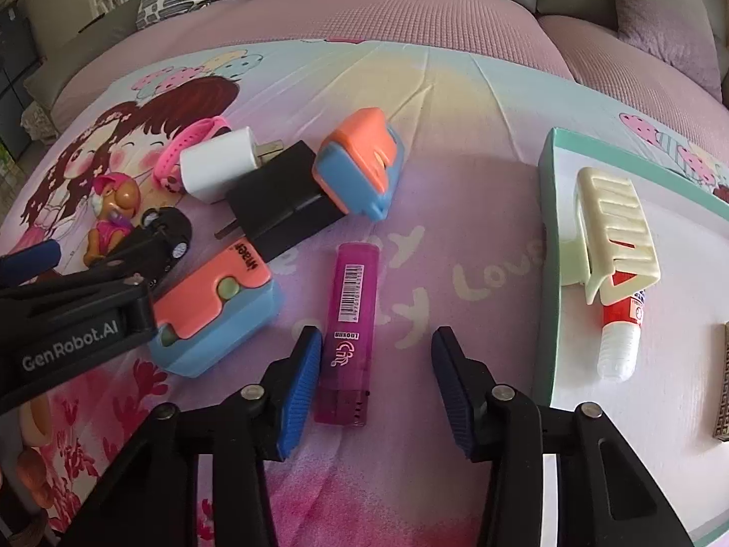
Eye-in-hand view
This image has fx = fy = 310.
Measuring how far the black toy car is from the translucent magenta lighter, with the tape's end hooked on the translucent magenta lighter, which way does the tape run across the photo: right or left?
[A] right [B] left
B

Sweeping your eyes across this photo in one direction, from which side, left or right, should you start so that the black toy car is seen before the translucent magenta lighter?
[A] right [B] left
B

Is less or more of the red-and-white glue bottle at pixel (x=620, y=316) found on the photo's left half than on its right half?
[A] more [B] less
B

